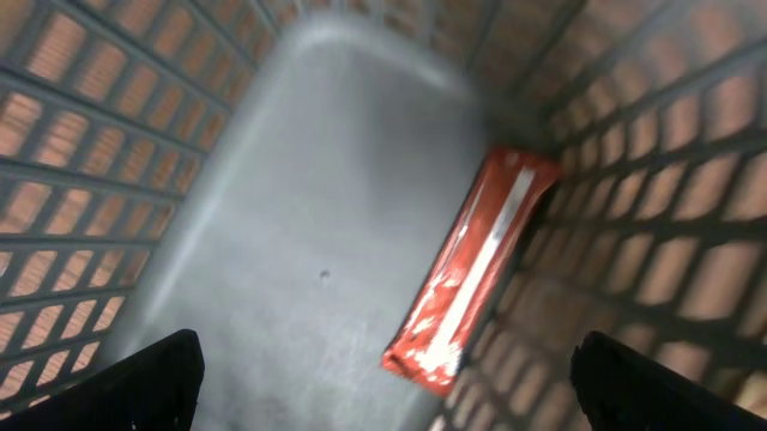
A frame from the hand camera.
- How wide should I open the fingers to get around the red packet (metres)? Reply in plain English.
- The width of the red packet is 0.044 m.
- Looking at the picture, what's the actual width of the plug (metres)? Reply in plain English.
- I can't see the plug here.
